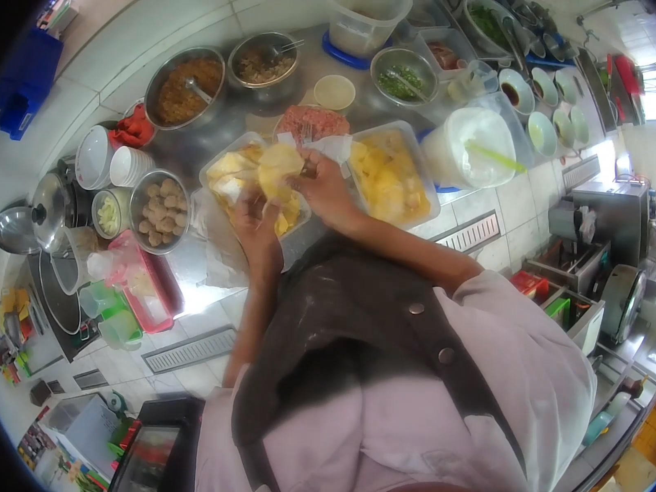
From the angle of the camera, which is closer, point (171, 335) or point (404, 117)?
point (404, 117)

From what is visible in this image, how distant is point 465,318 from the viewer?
0.652 ft

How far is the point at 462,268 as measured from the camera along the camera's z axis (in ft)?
1.17

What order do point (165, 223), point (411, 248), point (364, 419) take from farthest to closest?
point (165, 223) → point (411, 248) → point (364, 419)

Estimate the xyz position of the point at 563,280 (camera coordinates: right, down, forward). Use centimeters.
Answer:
(169.3, 24.5, 120.5)

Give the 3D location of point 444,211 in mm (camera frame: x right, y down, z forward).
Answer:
(780, -235, 1551)

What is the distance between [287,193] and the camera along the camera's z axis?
1.328 feet

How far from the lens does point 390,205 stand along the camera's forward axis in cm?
56.0

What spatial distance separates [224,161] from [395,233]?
40.0 centimetres

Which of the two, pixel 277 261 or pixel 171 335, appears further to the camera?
pixel 171 335

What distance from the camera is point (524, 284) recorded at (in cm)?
136.1

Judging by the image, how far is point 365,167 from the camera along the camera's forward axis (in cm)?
53.6

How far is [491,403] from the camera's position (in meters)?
0.12

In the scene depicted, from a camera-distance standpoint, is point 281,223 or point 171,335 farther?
point 171,335

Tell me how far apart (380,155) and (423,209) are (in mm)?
165

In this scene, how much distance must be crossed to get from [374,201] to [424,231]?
110.3cm

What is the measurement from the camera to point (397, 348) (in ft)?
0.59

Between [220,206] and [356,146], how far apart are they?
33.1 centimetres

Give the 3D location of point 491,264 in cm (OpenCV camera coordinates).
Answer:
(124.2, 13.8, 163.3)

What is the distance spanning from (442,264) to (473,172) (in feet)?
0.68

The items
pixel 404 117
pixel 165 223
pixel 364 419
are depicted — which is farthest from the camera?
pixel 404 117

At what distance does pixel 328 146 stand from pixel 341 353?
398 millimetres

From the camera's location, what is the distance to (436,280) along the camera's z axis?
34.4 cm
